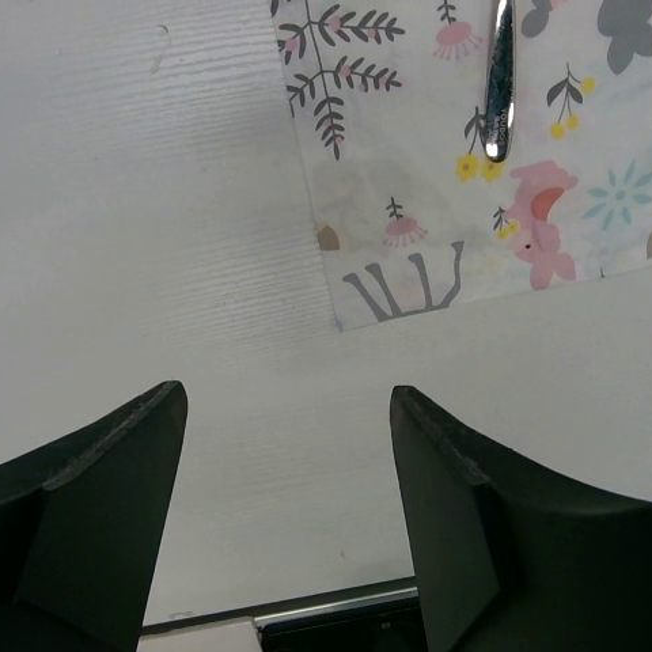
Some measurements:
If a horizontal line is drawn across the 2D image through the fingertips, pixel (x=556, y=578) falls below it.
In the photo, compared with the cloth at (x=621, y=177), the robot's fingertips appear lower.
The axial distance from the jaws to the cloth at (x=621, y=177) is 18 centimetres.
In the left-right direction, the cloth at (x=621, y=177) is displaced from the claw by 18 centimetres right.
